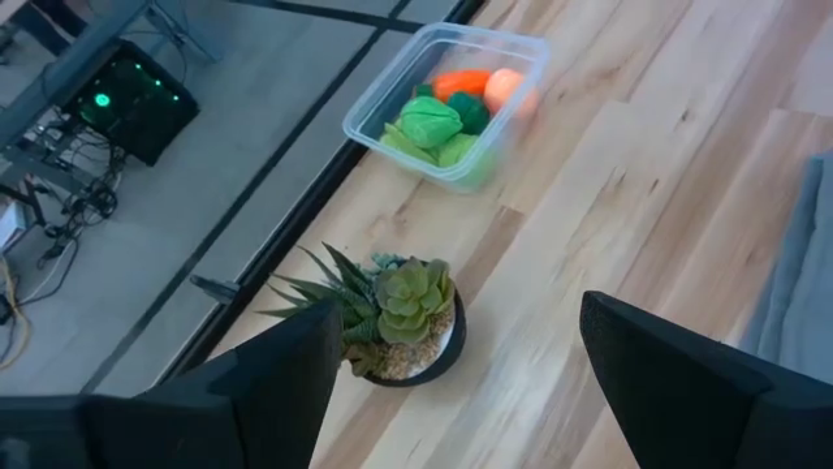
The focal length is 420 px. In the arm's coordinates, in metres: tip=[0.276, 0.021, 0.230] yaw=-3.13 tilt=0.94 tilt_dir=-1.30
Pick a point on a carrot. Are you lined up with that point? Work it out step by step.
Carrot: at (464, 80)
Spot straight below the gripper: (545, 429)
Offset right in the picture ~ -0.031 m
Offset up in the picture ~ 0.340 m
Picture right, in the arm's axes = (cos(yaw), sin(yaw)) = (cos(-3.13), sin(-3.13)) = (-1.000, -0.012)
Picture up, in the arm's axes = (-sin(yaw), cos(yaw)) = (0.012, -1.000)
Move = offset right * picture right + offset up * picture up = -0.031 * (-1.000, -0.012) + 0.340 * (0.012, -1.000) = (0.035, -0.340) m
Goal = tip + move = (0.276, 0.021) + (0.035, -0.340) = (0.311, -0.319) m
Length of the move = sqrt(0.035**2 + (-0.340)**2) = 0.342 m
Lined up (within 0.02 m)? 0.342 >= 0.02, so no
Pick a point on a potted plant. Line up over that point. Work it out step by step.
Potted plant: at (397, 298)
Spot straight below the gripper: (545, 429)
Offset right in the picture ~ -0.089 m
Offset up in the picture ~ 0.085 m
Picture right, in the arm's axes = (cos(yaw), sin(yaw)) = (cos(-3.13), sin(-3.13)) = (-1.000, -0.012)
Picture up, in the arm's axes = (-sin(yaw), cos(yaw)) = (0.012, -1.000)
Move = offset right * picture right + offset up * picture up = -0.089 * (-1.000, -0.012) + 0.085 * (0.012, -1.000) = (0.090, -0.084) m
Goal = tip + move = (0.276, 0.021) + (0.090, -0.084) = (0.366, -0.063) m
Length of the move = sqrt(0.090**2 + (-0.084)**2) = 0.123 m
Lined up before moving (within 0.02 m)? 0.123 >= 0.02, so no
